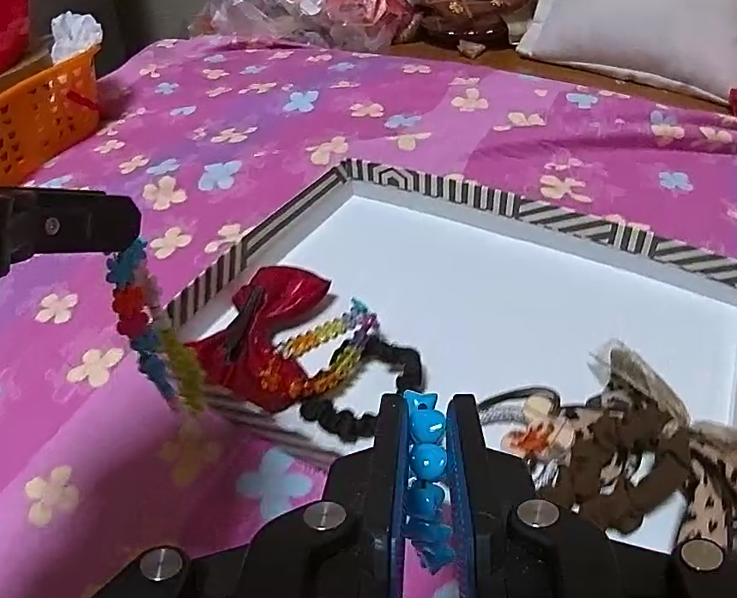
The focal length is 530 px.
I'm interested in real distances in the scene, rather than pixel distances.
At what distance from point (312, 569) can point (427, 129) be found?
0.51m

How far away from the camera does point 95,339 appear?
0.34 meters

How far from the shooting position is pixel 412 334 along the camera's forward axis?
32.0 cm

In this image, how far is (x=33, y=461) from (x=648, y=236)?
42.0cm

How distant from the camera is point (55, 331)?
35.2 centimetres

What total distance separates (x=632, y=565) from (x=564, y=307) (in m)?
0.28

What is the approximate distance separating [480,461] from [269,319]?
243 mm

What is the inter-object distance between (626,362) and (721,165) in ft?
1.15

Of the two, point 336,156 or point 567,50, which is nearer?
point 336,156

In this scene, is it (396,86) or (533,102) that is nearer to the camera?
(533,102)

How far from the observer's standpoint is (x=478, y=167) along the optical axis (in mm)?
461

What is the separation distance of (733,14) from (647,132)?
19.95 inches

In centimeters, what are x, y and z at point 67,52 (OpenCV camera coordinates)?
(-39.8, -31.0, 55.1)

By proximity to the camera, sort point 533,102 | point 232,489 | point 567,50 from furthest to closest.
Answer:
point 567,50
point 533,102
point 232,489

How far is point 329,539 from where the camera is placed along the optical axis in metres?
0.07

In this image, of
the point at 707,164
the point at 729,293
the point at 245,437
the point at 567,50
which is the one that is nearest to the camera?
the point at 245,437

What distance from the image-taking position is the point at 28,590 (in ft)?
0.67

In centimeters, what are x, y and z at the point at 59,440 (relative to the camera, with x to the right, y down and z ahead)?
(-19.1, 8.8, 27.8)

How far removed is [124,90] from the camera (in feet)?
2.33

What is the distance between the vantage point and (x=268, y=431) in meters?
0.25

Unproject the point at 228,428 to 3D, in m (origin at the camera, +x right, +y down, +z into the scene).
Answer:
(-0.078, 0.072, 0.281)

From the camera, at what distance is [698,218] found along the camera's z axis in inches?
15.28

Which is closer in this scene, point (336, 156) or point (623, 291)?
point (623, 291)
